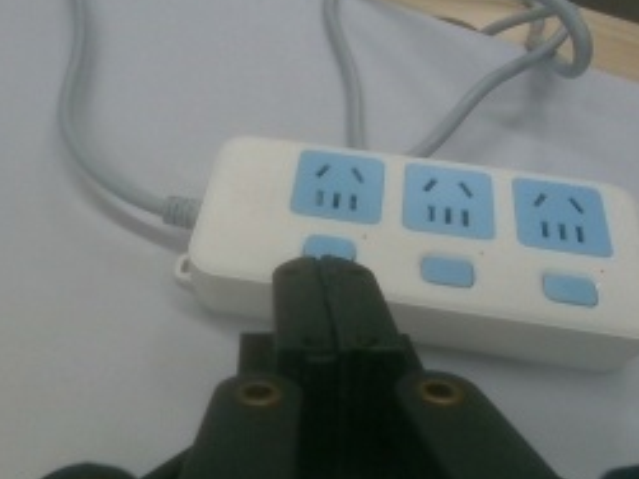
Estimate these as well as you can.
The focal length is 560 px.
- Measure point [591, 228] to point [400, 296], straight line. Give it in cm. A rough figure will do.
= 8
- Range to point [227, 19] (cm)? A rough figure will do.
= 32
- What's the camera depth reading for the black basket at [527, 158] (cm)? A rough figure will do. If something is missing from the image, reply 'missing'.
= missing
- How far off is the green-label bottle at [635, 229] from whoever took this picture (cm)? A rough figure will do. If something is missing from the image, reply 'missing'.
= missing
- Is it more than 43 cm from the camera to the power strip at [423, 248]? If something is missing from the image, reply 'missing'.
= No
